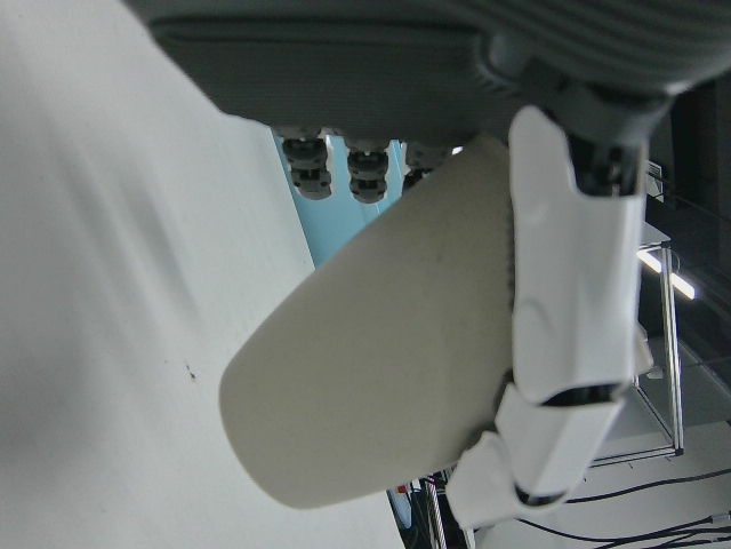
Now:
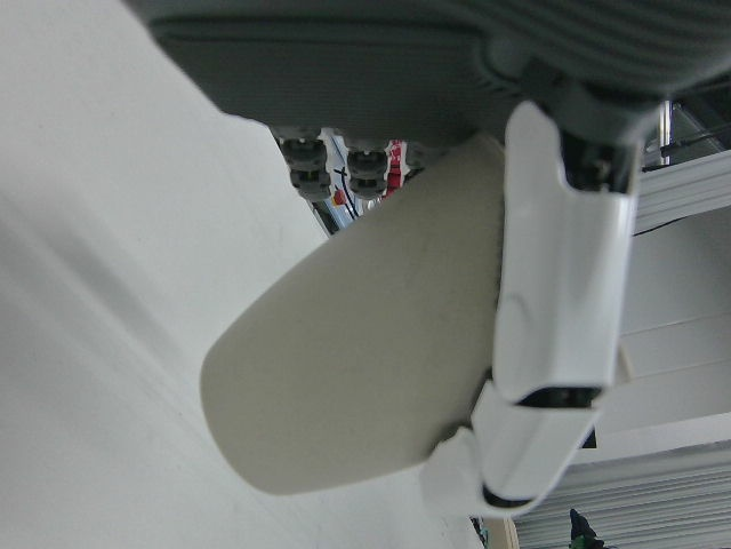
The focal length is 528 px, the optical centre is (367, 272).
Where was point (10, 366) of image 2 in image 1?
out of view
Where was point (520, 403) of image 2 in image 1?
on the gripper
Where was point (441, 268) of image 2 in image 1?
moved
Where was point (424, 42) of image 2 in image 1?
on the gripper
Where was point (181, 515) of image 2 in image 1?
out of view
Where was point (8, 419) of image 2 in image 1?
out of view
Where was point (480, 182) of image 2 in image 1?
moved
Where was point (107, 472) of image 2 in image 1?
out of view
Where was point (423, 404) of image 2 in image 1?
moved
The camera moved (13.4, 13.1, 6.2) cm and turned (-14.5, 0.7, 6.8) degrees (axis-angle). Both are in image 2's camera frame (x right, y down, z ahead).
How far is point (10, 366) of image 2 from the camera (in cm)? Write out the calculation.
Same point in image 1: out of view, so can't triangulate
Depth by eye ≈ 24.7 cm
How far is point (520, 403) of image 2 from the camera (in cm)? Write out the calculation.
Same point in image 1: it moves with the camera, so can't triangulate
Depth by eye ≈ 8.4 cm
